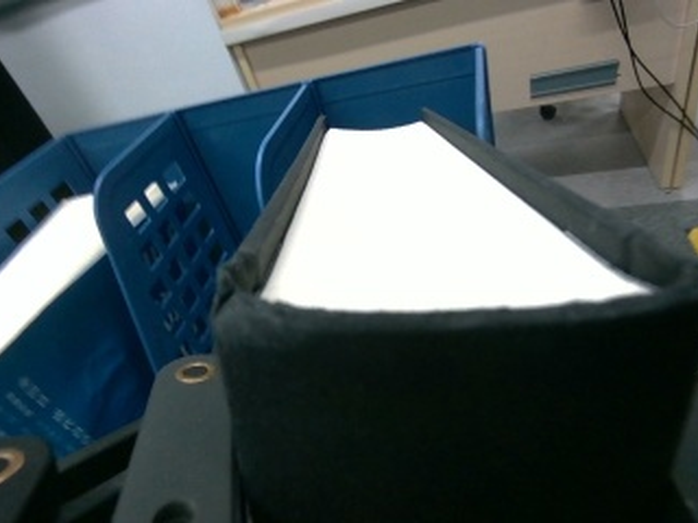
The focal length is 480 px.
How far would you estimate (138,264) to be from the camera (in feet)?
0.75

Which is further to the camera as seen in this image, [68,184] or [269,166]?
[68,184]

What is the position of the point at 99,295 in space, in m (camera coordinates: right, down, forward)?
(-0.117, 0.016, 0.222)

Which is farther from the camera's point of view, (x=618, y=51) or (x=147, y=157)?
(x=618, y=51)

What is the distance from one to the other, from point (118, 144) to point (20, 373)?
5.93 inches

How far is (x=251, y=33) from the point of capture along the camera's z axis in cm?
131.4

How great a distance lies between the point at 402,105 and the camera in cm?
23.3

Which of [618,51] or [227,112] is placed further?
[618,51]

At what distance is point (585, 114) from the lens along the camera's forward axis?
1.81 m

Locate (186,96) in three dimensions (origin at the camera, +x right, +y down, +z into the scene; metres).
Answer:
(-0.510, -0.518, 1.488)

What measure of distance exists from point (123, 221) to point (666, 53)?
1.38 metres

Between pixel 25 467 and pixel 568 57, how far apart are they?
1.41m

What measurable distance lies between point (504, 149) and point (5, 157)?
1.65 m

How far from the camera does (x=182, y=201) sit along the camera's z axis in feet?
0.87

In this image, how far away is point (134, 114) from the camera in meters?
1.56

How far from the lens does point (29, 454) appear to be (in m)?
0.06

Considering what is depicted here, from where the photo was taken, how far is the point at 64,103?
1.58 m

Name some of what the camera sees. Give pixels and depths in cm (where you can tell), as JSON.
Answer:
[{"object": "rack", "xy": [175, 238], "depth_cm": 25.5}, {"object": "black book", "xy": [448, 219]}]
